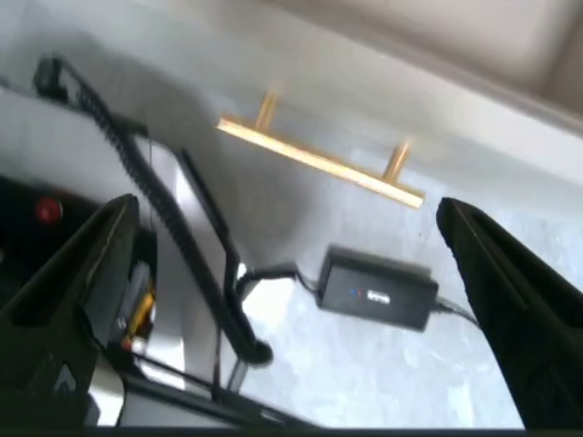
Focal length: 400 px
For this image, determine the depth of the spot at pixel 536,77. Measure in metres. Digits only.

0.360

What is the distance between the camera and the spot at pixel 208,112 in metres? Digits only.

0.720

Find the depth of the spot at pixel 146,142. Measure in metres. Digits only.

0.463

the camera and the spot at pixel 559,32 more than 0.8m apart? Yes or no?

no

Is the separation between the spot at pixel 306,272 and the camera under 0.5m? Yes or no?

no

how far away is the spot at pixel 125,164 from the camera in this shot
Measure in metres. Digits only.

0.453

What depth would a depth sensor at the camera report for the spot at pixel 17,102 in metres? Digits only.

0.445

